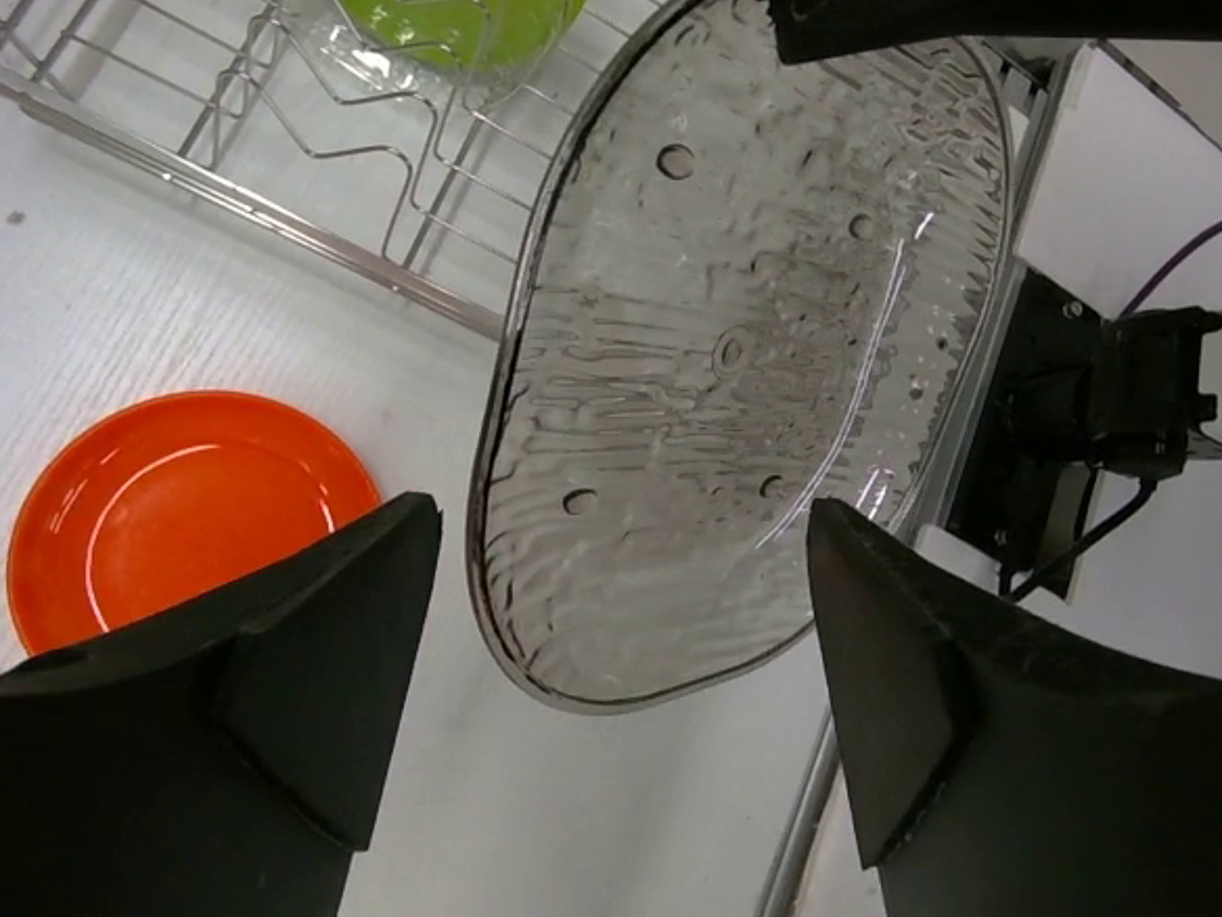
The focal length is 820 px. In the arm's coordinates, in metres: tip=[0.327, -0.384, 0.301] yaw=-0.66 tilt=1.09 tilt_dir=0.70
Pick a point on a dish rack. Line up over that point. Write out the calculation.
Dish rack: at (145, 42)
Where the gripper would land: (598, 517)
Error right in the image ≈ -0.143 m
Error up in the image ≈ 0.232 m
Image right, in the arm's axes = (cos(yaw), sin(yaw)) = (cos(-0.66), sin(-0.66)) = (0.790, -0.613)
Image up, in the arm's axes = (-sin(yaw), cos(yaw)) = (0.613, 0.790)
Move = error right × image right + error up × image up = -0.143 × (0.790, -0.613) + 0.232 × (0.613, 0.790) = (0.029, 0.271) m
New position = tip + move = (0.327, -0.384) + (0.029, 0.271) = (0.356, -0.113) m
Distance to move = √(0.029² + 0.271²) = 0.273 m
Lined up already (within 0.02 m)? 0.273 ≥ 0.02, so no
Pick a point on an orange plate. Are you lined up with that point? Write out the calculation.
Orange plate: at (183, 493)
Where the gripper would land: (598, 517)
Error right in the image ≈ -0.109 m
Error up in the image ≈ 0.020 m
Image right, in the arm's axes = (cos(yaw), sin(yaw)) = (cos(-0.66), sin(-0.66)) = (0.790, -0.613)
Image up, in the arm's axes = (-sin(yaw), cos(yaw)) = (0.613, 0.790)
Move = error right × image right + error up × image up = -0.109 × (0.790, -0.613) + 0.020 × (0.613, 0.790) = (-0.074, 0.083) m
New position = tip + move = (0.327, -0.384) + (-0.074, 0.083) = (0.253, -0.301) m
Distance to move = √((-0.074)² + 0.083²) = 0.111 m
Lined up (within 0.02 m)? 0.111 ≥ 0.02, so no
